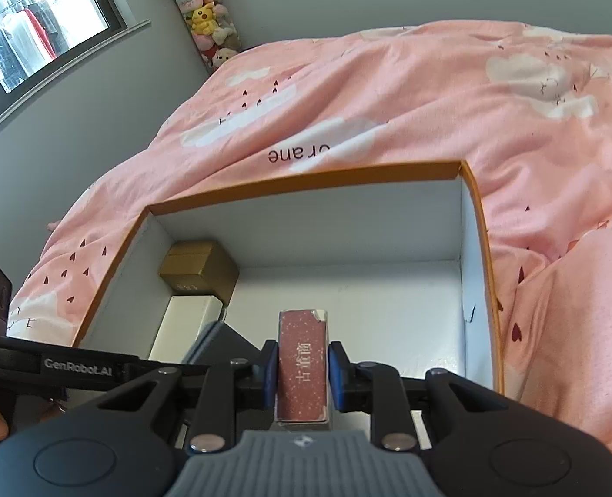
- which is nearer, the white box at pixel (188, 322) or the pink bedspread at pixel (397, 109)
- The nearer one is the white box.
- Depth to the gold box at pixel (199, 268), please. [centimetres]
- Maybe 29.5 cm.
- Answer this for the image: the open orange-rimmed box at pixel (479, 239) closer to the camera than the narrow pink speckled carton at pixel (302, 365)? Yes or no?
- no
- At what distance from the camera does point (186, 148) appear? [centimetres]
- Depth: 49.9 cm.
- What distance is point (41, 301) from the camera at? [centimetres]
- Depth: 33.2 cm.
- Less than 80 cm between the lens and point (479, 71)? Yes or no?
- yes
